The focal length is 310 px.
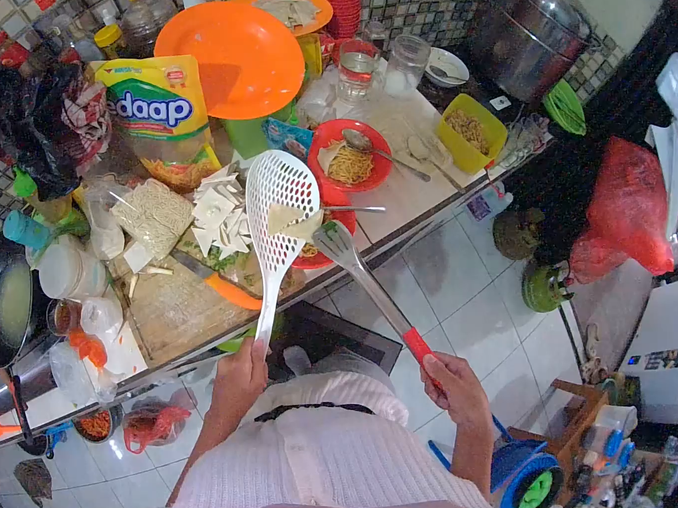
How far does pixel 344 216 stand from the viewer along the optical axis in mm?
498

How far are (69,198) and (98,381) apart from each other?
33.7cm

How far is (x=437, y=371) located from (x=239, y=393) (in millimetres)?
236

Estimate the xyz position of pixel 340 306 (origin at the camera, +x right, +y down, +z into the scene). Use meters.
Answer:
(0.009, 0.241, 1.393)

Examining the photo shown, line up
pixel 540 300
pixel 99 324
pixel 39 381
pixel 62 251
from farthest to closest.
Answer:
pixel 540 300, pixel 39 381, pixel 99 324, pixel 62 251

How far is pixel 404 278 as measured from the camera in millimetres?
1502

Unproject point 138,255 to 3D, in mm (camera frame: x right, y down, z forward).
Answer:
(-339, 2, 442)

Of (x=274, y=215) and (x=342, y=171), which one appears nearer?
(x=274, y=215)

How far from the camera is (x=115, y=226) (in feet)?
1.368

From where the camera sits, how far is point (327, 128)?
535mm

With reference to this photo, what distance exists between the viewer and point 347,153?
525 mm

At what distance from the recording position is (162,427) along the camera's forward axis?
98.8 cm

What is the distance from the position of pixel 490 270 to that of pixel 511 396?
75.4 centimetres

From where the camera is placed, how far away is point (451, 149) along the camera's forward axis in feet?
2.050

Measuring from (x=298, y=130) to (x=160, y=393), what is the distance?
1361mm

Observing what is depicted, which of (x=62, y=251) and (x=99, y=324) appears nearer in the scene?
(x=62, y=251)

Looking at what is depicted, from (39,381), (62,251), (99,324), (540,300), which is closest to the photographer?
(62,251)

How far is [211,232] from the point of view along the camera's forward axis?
0.461m

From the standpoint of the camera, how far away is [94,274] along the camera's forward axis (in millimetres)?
408

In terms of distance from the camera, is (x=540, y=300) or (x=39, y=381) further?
(x=540, y=300)

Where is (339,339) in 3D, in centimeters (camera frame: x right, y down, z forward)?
(0.7, 37.9, 133.2)

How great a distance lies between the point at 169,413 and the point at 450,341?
138.2cm

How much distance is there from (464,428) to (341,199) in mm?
398
